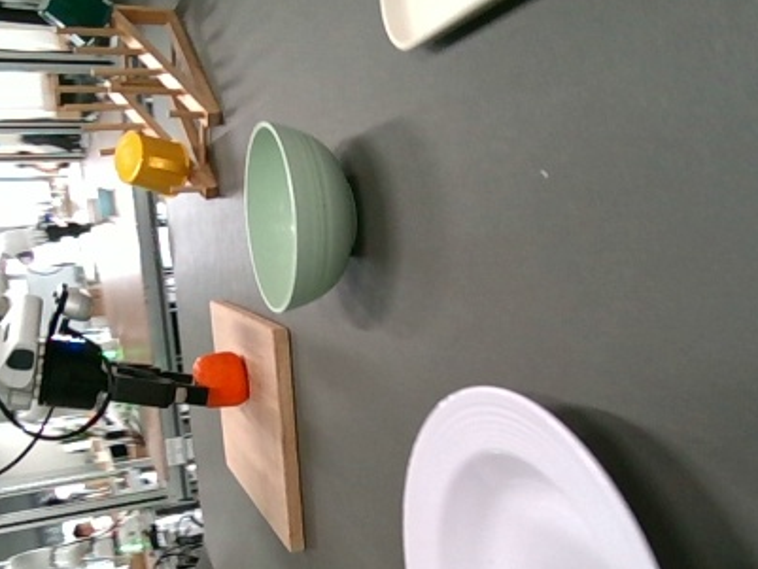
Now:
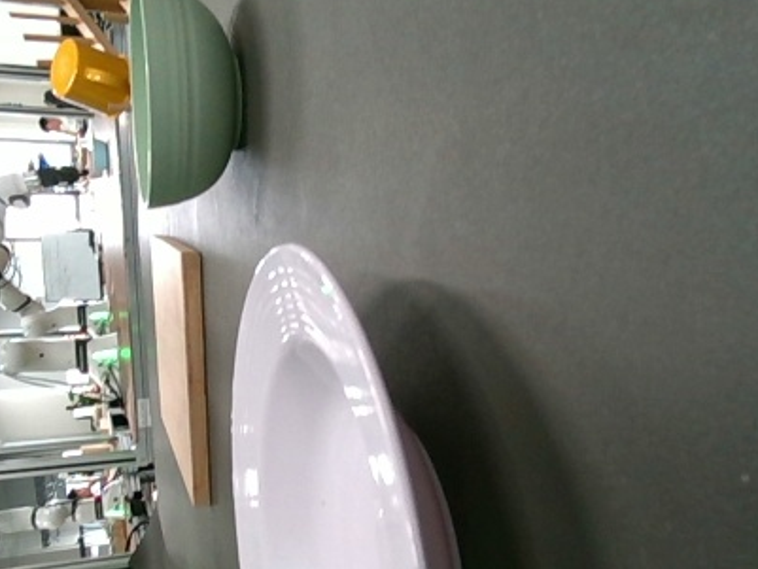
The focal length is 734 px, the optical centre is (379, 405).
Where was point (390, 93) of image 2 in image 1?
[559, 270]
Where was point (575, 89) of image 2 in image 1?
[747, 319]
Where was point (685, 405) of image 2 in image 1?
out of view
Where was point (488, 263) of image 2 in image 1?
[669, 411]
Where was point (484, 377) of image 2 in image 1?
[668, 486]
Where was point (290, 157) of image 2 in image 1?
[429, 283]
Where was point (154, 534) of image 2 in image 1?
out of view
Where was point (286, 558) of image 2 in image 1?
out of view
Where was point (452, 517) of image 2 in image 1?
out of view
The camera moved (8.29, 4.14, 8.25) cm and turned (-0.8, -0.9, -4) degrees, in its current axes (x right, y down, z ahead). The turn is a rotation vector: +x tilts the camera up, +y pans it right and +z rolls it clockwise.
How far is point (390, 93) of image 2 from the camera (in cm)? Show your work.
Same point in image 1: (559, 270)
Lens distortion: small
Corrected for the turn = (559, 270) rotated by (0.8, 0.9, 4) degrees = (581, 272)
Shift in x = 581 - 390 = 191 px
Pixels from centre = 581 - 379 = 202 px
Depth = (focal length · move right - pixels from centre · move ahead) / shift = (734 · 8.29 - 202 · 8.25) / 191 = (6084.86 - 1666.5) / 191 = 4418.36 / 191 = 23.1 cm
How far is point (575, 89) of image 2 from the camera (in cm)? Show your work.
Same point in image 1: (747, 319)
Lens distortion: small
Corrected for the turn = (747, 319) rotated by (0.8, 0.9, 4) degrees = (768, 334)
Shift in y = 334 - 89 = 245 px
Pixels from centre = 334 - 405 = -71 px
Depth = (focal length · move down - pixels from centre · move ahead) / shift = (734 · 4.14 - (-71) · 8.25) / 245 = (3038.76 - (-585.75)) / 245 = 3624.51 / 245 = 14.8 cm
